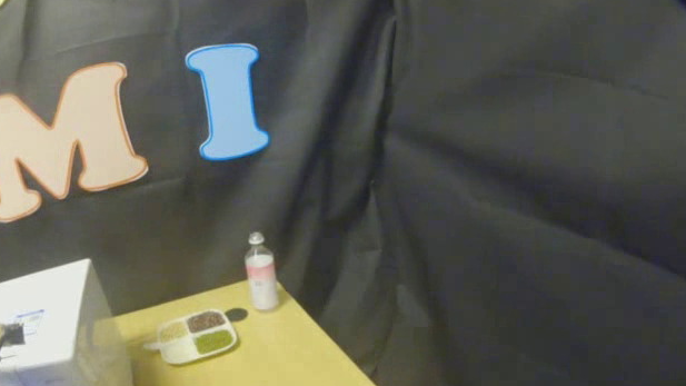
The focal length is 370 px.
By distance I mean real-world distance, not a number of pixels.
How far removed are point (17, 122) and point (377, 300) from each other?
107.5 centimetres

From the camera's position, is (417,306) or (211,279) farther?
(417,306)

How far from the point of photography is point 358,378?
49.3 centimetres

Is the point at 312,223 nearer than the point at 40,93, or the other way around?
the point at 40,93

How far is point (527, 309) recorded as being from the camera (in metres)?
0.642

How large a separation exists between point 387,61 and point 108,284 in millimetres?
947

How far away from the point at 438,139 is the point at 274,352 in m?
0.635

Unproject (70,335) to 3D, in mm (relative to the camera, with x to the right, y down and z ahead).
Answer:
(-297, 164, 272)

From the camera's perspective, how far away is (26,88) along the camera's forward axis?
0.494m

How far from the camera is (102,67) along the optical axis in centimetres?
58.3

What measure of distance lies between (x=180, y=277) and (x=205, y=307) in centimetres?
10.7

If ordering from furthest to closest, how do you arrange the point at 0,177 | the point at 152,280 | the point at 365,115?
1. the point at 365,115
2. the point at 152,280
3. the point at 0,177

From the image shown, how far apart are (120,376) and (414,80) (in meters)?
0.945

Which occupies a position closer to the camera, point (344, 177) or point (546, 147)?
point (546, 147)

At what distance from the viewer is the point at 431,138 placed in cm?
82.9

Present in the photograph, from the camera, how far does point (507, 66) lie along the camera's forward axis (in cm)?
66.2

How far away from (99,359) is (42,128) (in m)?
0.559

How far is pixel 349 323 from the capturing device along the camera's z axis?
3.299 feet

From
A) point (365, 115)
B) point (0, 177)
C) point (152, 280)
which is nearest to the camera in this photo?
point (0, 177)

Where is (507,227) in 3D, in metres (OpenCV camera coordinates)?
(0.347, 0.061, 0.686)

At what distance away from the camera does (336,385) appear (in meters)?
0.479

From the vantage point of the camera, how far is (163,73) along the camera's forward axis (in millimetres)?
659

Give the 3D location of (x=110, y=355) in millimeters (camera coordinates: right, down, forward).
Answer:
(-338, 259, 383)
